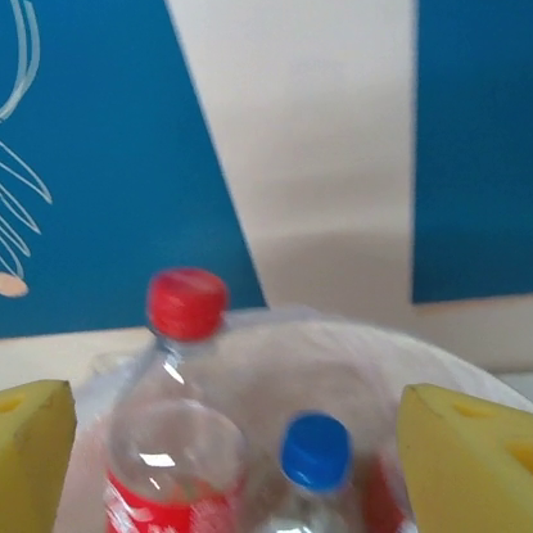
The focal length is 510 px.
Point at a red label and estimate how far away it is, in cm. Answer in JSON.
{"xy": [132, 514], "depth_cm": 20.1}
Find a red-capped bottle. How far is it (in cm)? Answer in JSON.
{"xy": [175, 452], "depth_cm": 20.5}
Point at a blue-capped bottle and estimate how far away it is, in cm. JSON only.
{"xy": [317, 504], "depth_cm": 22.2}
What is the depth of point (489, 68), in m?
0.277
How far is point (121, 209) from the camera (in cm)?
37.7
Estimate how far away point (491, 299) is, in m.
0.430
